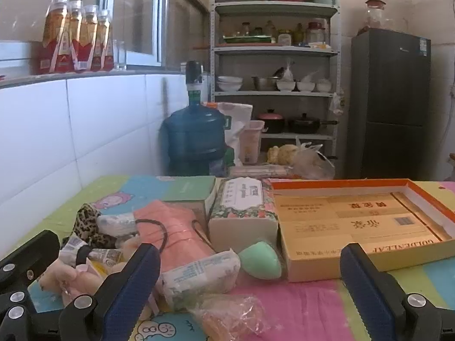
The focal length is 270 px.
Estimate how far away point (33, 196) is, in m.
0.37
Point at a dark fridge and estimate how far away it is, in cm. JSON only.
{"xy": [391, 105], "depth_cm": 174.5}
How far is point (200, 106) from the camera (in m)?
1.09
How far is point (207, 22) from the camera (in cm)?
209.9
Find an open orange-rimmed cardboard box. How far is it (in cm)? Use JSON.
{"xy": [365, 219], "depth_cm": 40.2}
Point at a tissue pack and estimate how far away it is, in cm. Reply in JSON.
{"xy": [202, 275], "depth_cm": 22.8}
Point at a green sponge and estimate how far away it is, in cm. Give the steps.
Location: (262, 259)
Opposite edges: (251, 245), (268, 280)
Size in pixels = √((268 - 251)² + (280 - 245)²) = 39 px
True size ≈ 4.3 cm
Distance = focal length · true size / size in pixels = 270 · 4.3 / 39 = 29.8 cm
